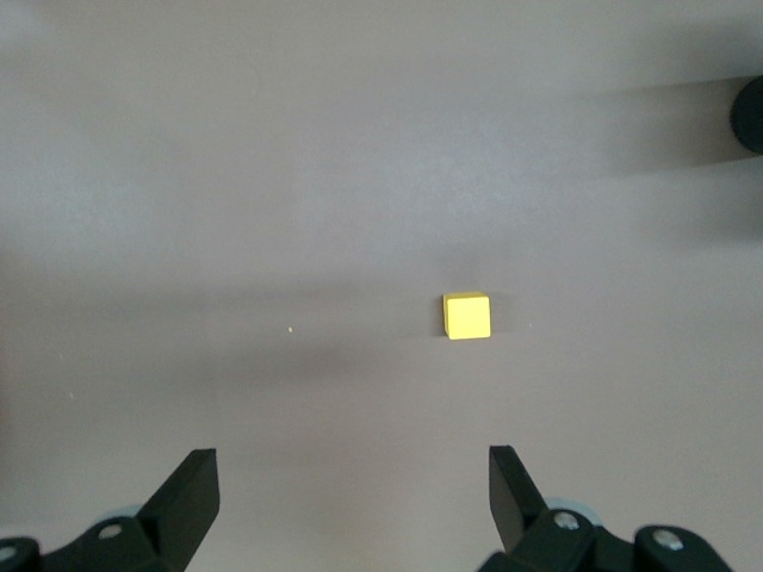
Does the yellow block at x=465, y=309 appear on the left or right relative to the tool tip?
right
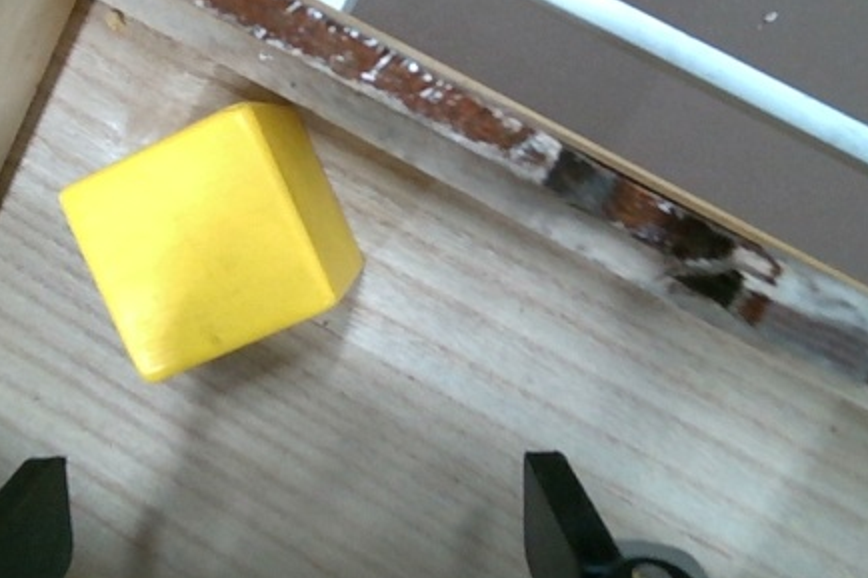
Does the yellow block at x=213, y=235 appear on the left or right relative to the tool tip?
left
